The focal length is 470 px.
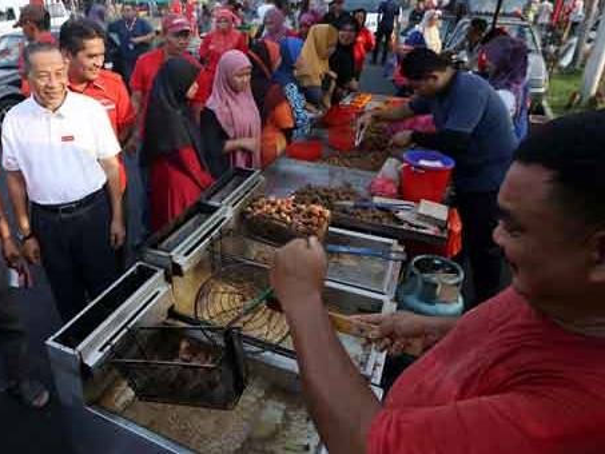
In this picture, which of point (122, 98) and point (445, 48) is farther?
point (445, 48)

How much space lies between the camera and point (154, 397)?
4.77 feet

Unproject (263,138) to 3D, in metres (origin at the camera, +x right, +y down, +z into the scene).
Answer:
(-0.31, -0.71, 3.73)

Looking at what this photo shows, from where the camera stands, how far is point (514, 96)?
4396 mm

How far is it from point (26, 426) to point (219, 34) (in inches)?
194

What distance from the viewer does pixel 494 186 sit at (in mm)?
3204

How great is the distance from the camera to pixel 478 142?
3129mm

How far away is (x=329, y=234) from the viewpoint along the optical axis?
8.28ft

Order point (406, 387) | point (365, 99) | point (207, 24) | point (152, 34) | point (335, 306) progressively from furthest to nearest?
point (207, 24)
point (152, 34)
point (365, 99)
point (335, 306)
point (406, 387)

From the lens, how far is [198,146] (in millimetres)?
3096

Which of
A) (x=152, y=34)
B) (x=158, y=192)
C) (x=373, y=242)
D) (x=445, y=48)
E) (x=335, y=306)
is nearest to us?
(x=335, y=306)

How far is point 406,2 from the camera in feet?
86.9

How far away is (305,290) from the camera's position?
105 centimetres

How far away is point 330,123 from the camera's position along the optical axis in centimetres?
452

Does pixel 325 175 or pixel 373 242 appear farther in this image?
pixel 325 175

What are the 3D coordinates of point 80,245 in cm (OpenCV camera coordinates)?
(-122, 10, 252)

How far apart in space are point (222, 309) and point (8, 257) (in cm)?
132

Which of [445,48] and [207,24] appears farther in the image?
[207,24]

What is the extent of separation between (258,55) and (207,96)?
1.12 m

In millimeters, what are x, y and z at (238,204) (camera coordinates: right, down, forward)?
(-321, -110, 2316)

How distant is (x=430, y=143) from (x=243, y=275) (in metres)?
1.75

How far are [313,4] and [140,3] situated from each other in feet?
35.7

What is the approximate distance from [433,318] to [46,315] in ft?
10.1
